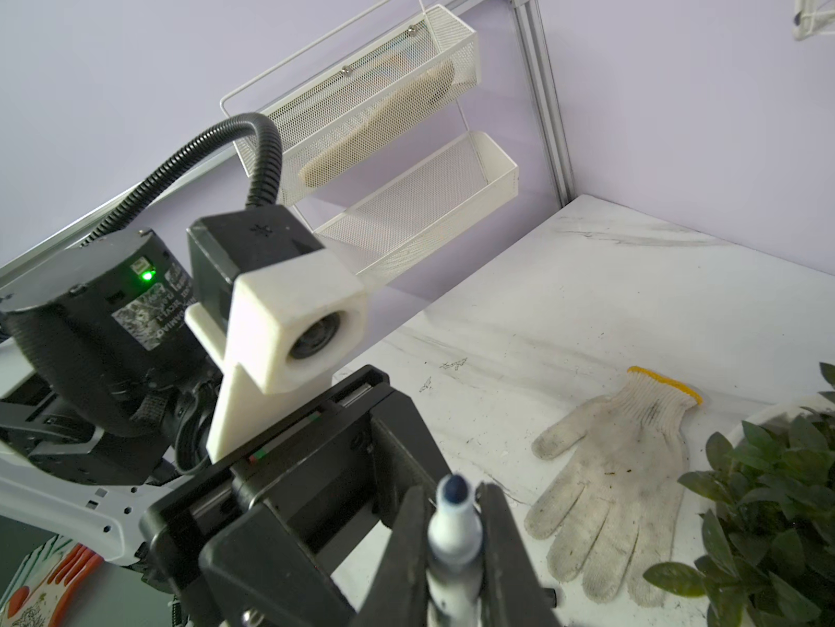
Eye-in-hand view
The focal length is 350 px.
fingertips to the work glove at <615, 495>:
13 inches
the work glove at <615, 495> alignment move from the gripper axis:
right: 6 inches / down: 9 inches
